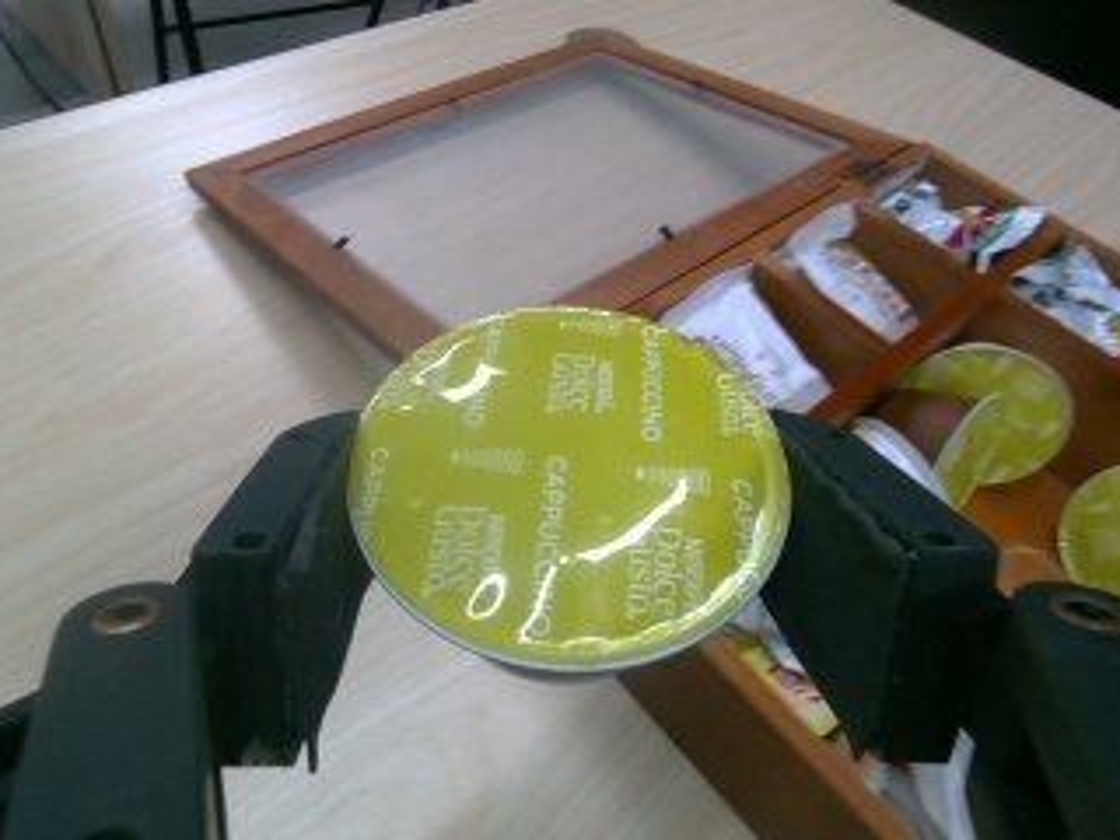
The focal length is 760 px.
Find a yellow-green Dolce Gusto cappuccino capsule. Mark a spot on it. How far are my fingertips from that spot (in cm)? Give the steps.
Where the fingertips would meet: pixel (551, 470), depth ≈ 11.4 cm
Yellow-green Dolce Gusto cappuccino capsule: pixel (572, 481), depth ≈ 8.8 cm
Forward = object depth - fingertip depth = 8.8 - 11.4 = -2.6 cm
Right of the fingertips ≈ 0.0 cm
Down from the fingertips ≈ 0.0 cm
Straight-line distance = sqrt(forward^2 + right^2 + down^2) = sqrt((-2.6)^2 + 0.0^2 + 0.0^2) = 2.6 cm
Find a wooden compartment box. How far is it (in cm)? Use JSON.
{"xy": [463, 204], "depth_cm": 34.4}
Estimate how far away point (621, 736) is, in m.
0.216
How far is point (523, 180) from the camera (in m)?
0.361
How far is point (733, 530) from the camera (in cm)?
8.3
